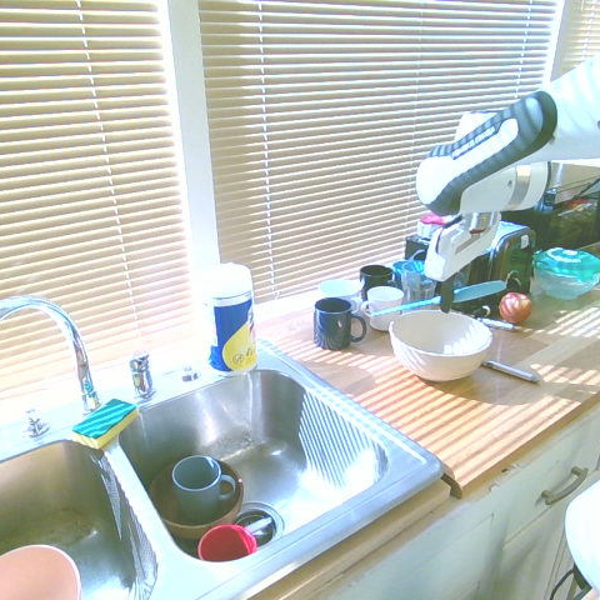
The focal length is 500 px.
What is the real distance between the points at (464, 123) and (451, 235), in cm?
16.7
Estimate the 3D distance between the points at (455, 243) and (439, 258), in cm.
3.8
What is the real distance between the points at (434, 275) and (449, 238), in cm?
6.4
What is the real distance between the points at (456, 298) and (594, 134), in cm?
45.9
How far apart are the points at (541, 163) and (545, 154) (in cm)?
16.0
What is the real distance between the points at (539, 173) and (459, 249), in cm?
18.1
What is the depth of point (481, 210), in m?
0.69
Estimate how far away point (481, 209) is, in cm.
69.0
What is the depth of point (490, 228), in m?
0.88
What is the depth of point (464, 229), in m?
0.80
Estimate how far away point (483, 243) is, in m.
0.87
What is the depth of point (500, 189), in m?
0.66
